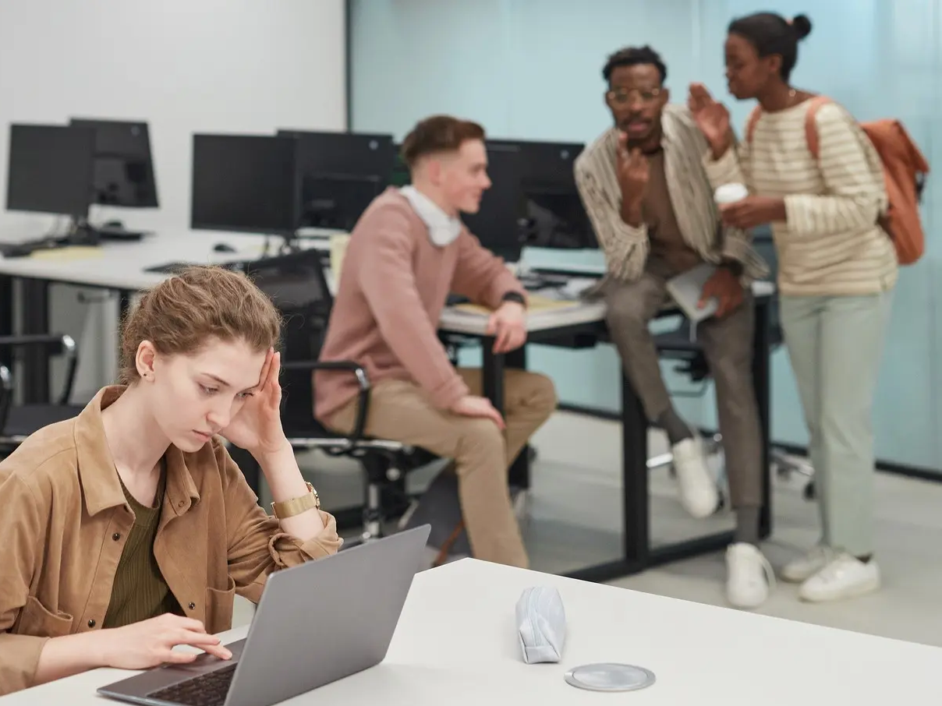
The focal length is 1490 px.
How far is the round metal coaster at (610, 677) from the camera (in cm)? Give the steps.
Opposite edges: (564, 677), (655, 677)
True size ≈ 10.7 cm
Size in the image = 655 − 564 = 91 px
Depth = focal length × true size / size in the image = 1490 × 10.7 / 91 = 175.2 cm
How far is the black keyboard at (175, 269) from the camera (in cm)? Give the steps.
Opposite edges: (145, 272), (200, 265)
True size ≈ 19.9 cm
Size in the image = √((200 − 145)² + (272 − 265)²) = 55 px
Depth = focal length × true size / size in the image = 1490 × 19.9 / 55 = 539.1 cm
